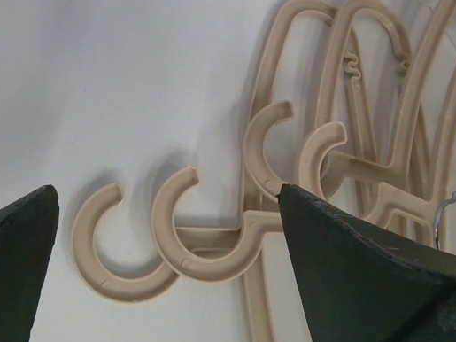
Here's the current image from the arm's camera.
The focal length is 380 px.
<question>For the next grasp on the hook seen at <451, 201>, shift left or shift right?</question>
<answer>right</answer>
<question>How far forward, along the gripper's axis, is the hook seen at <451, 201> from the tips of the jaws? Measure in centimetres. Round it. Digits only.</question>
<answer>4</answer>
